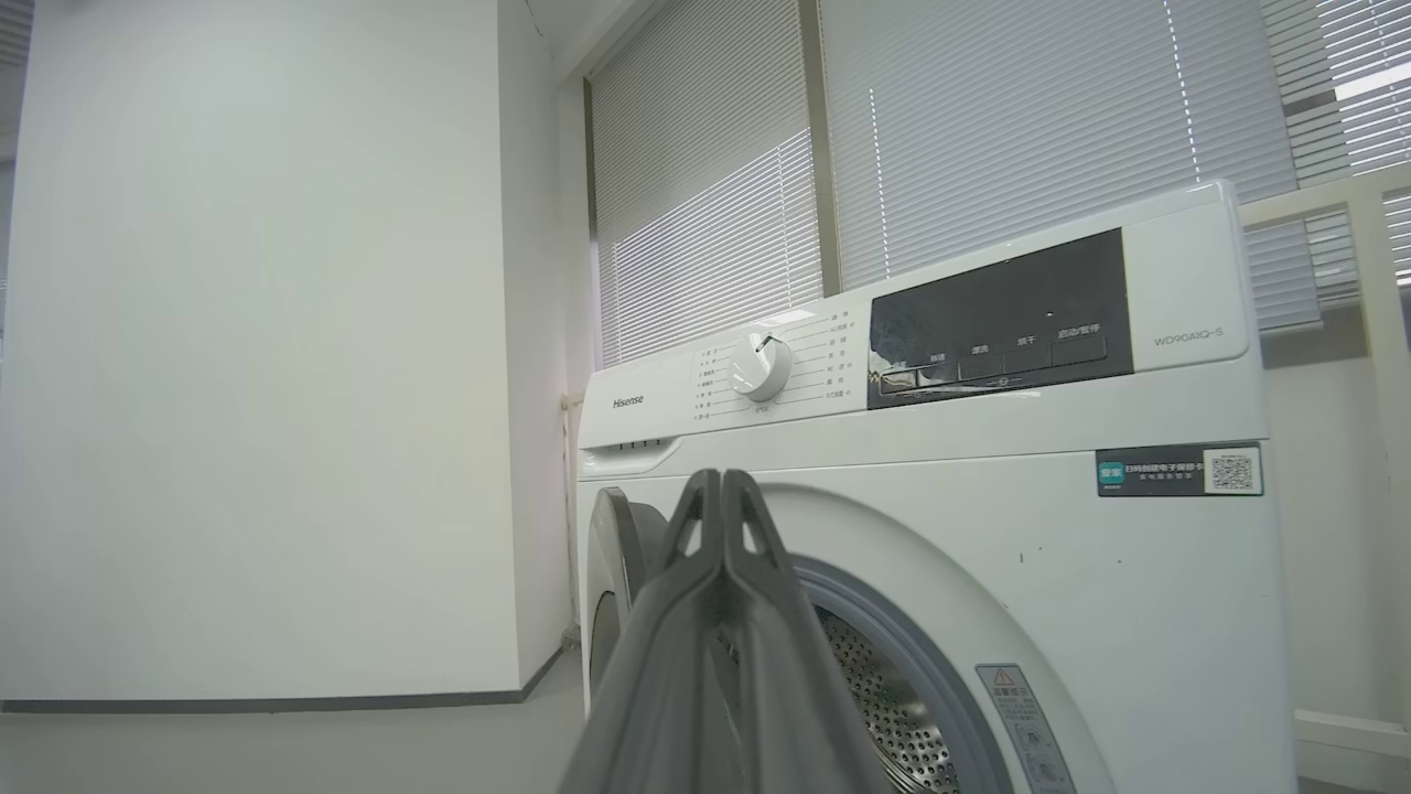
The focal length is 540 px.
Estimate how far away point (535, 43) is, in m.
1.990
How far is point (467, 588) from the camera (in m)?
1.594
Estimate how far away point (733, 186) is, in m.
1.559
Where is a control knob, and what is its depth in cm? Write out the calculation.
Location: (762, 356)
Opposite edges: (744, 395), (773, 338)
Size in the image = √((773 − 744)² + (395 − 338)²) = 64 px
True size ≈ 5.1 cm
Distance from the camera = focal length × true size / size in the image = 540 × 5.1 / 64 = 43.0 cm
